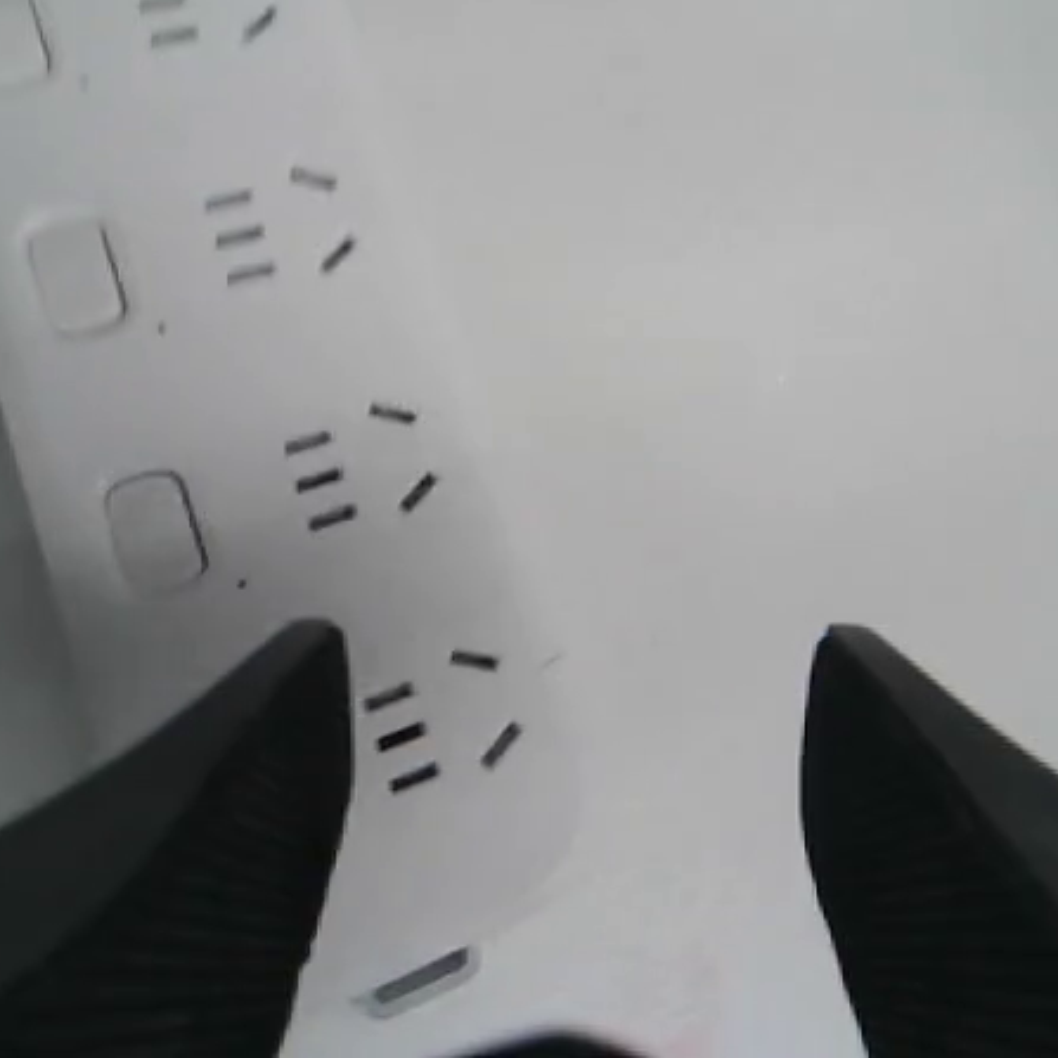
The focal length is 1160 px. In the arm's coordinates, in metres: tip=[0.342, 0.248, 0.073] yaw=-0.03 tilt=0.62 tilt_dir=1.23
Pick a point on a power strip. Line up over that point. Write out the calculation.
Power strip: pixel (287, 349)
Going straight down, the gripper lands at: (472, 745)
Gap right in the image ≈ -0.033 m
Gap up in the image ≈ 0.062 m
Image right, in the arm's axes = (cos(yaw), sin(yaw)) = (cos(-0.03), sin(-0.03)) = (1.000, -0.030)
Image up, in the arm's axes = (-sin(yaw), cos(yaw)) = (0.030, 1.000)
Move = gap right · image right + gap up · image up = -0.033 · (1.000, -0.030) + 0.062 · (0.030, 1.000) = (-0.031, 0.063) m
Goal = tip + move = (0.342, 0.248) + (-0.031, 0.063) = (0.311, 0.311) m
Distance to move = √((-0.031)² + 0.063²) = 0.070 m
Already lined up (within 0.02 m)? 0.070 ≥ 0.02, so no
